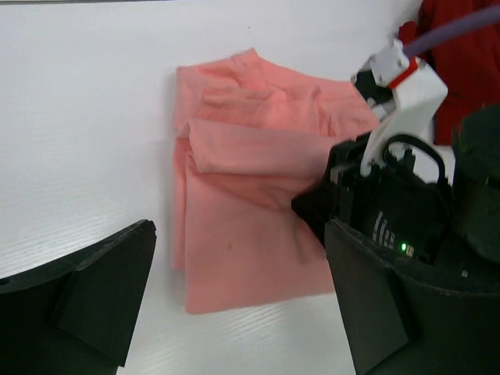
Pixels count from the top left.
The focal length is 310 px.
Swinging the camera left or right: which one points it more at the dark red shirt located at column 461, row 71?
right
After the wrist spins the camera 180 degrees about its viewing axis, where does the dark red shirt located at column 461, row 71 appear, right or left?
left
